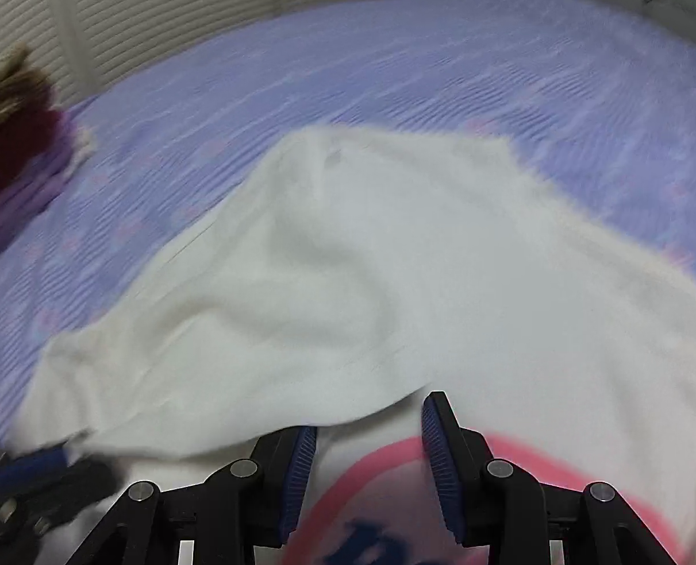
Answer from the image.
How far off is pixel (601,315) from whoever took this picture (millimeters)? Use a full sentence. The depth at pixel (601,315) is 125 mm.
the depth at pixel (406,117) (millimeters)? Use a full sentence. The distance from the camera to pixel (406,117) is 239 mm.
How far apart, point to point, are pixel (361,161) and pixel (150,380) (millimeters)? Use a full sentence. The real-world distance between pixel (361,161) and pixel (150,380) is approximately 159 mm.
How much distance separates the camera from pixel (150,380) (millimeters)? Use a full sentence. The depth of pixel (150,380) is 133 mm.
Is pixel (404,490) further away from the camera than pixel (315,317)? Reply YES or NO. NO
Checking: how far is pixel (361,161) from my camera right now (millimeters)? Use a full sentence. The z-distance from the camera to pixel (361,161) is 198 mm.
